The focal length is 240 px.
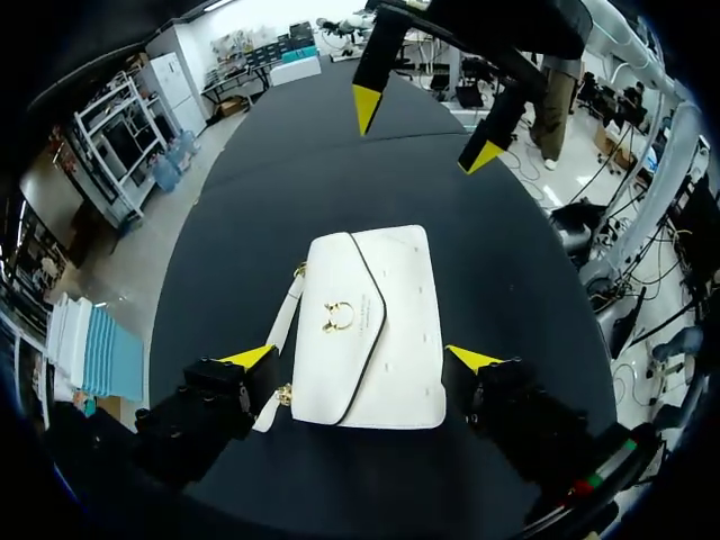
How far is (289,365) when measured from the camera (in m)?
0.249

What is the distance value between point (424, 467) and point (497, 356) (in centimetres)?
14.4

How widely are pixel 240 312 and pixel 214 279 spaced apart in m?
0.090

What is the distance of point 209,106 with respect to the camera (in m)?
3.345

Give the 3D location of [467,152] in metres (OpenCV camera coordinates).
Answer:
(0.094, -0.102, 0.176)

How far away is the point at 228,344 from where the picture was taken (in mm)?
270

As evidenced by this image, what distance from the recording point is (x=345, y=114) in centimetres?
59.0

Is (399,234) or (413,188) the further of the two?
(413,188)

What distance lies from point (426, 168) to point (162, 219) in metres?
2.735

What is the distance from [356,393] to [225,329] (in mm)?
210

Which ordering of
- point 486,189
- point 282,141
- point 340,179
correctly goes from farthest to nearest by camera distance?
point 282,141
point 340,179
point 486,189

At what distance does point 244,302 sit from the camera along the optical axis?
302mm

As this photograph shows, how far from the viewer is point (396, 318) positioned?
20.8 centimetres

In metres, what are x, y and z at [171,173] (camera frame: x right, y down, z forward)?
(-2.348, -1.180, 2.107)

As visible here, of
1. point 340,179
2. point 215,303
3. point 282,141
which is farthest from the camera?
point 282,141

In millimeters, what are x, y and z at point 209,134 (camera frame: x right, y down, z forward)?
(-2611, -2334, 3059)

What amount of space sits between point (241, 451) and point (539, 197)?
6.456 ft

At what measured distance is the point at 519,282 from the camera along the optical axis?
0.258m

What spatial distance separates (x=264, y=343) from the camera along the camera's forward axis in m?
0.267

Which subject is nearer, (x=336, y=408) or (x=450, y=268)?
(x=336, y=408)

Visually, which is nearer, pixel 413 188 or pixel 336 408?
pixel 336 408

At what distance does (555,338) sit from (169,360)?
0.546 meters

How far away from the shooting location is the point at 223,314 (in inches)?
11.65
